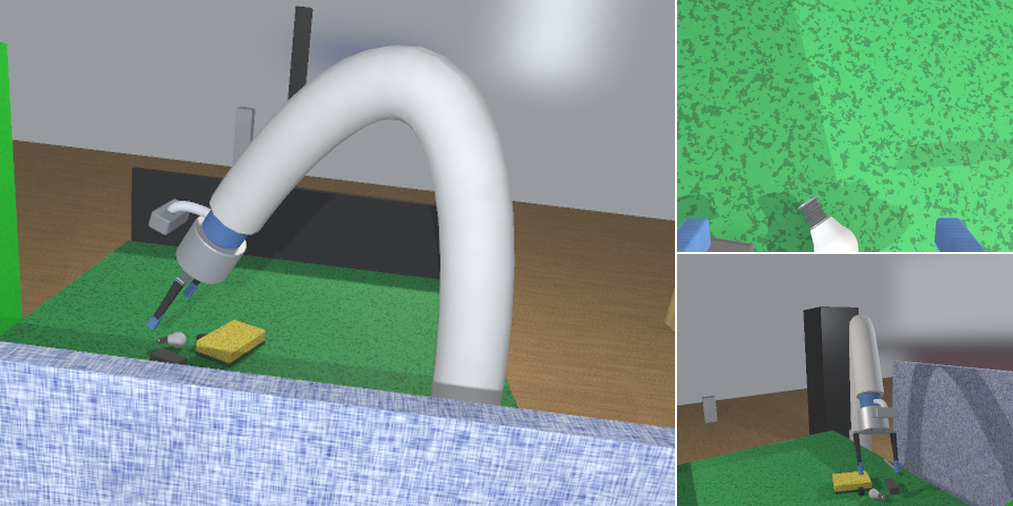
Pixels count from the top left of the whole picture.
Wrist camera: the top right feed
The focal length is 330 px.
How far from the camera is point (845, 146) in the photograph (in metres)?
0.21

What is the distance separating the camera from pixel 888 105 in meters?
0.23

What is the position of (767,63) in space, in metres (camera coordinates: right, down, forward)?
(-0.052, -0.043, 0.221)

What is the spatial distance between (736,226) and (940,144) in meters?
0.14

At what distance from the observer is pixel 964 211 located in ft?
0.70

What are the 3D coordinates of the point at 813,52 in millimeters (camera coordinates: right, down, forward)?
(-22, -52, 230)

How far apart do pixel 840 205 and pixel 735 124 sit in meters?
0.08

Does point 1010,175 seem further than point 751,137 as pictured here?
Yes

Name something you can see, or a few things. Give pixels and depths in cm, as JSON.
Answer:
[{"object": "bulb", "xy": [827, 229], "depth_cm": 17.3}]

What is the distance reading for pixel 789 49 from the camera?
0.23 m

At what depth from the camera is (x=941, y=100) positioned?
0.24 metres

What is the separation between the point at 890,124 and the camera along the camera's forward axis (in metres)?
0.22

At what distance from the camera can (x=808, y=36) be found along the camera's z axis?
233 mm

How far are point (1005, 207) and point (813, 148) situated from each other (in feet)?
0.42

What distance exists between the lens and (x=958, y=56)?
0.25 meters
